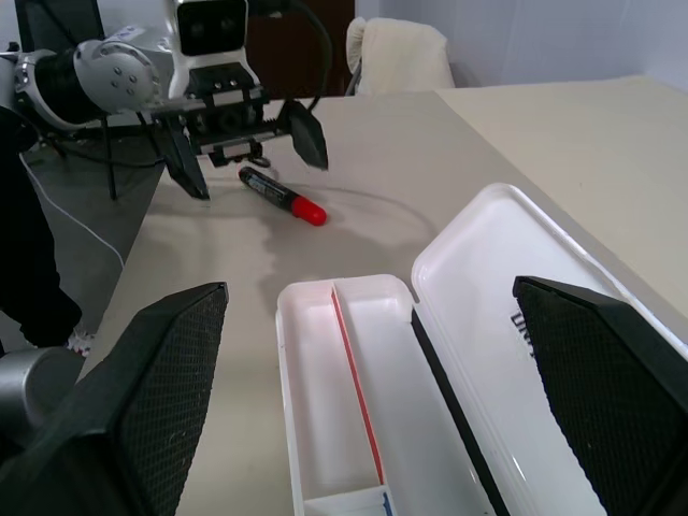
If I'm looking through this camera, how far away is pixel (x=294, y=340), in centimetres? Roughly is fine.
The estimated depth of pixel (x=294, y=340) from the camera is 28 centimeters.

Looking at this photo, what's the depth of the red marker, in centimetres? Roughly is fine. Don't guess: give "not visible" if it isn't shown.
The estimated depth of the red marker from the camera is 39 centimeters.

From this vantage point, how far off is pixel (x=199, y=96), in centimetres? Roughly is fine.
From the look of it, pixel (x=199, y=96) is 26 centimeters from the camera.

